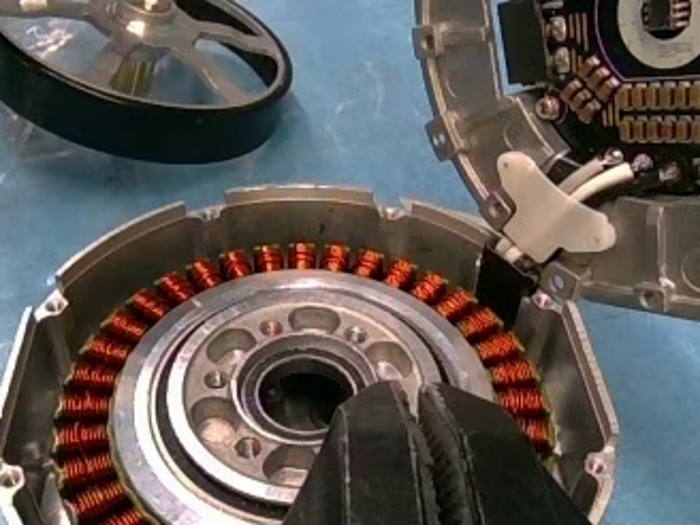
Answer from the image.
Does the point at [7, 163] fall at a range of less than 9 cm from the camera? (yes/no)
no
Can you tell me which is farther away, the point at [442, 227] or the point at [56, 321]? Answer in a sentence.
My answer is the point at [442, 227].
the depth at the point at [673, 476]? Tell me briefly.
Around 16.0 cm.
the point at [688, 133] vs the point at [404, 139], which is further away
Answer in a sentence.
The point at [404, 139] is farther.
Give me the range from the camera to the point at [346, 498]. Answer in a sentence.
Its depth is about 7.0 cm.
Next, the distance between the point at [442, 227] and the point at [688, 133]. Answer in a sentence.
My estimate is 4.8 cm.
